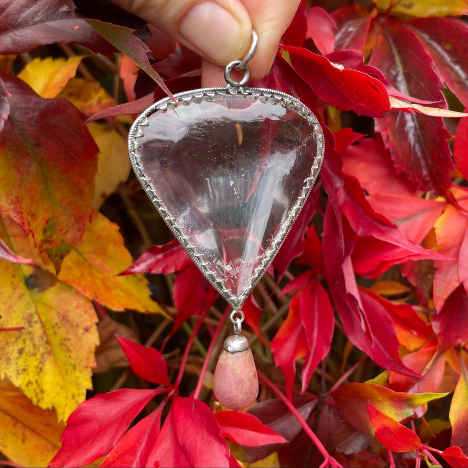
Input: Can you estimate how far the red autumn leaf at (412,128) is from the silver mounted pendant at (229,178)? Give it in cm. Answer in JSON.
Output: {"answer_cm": 5.2}
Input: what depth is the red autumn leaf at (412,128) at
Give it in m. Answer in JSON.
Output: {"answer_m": 0.184}
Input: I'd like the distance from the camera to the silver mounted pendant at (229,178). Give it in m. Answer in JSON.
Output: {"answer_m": 0.172}
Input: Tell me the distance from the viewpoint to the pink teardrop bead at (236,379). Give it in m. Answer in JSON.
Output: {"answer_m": 0.164}
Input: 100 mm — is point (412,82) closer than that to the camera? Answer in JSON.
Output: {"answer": false}
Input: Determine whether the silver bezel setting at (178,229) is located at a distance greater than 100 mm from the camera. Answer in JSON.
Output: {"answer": true}
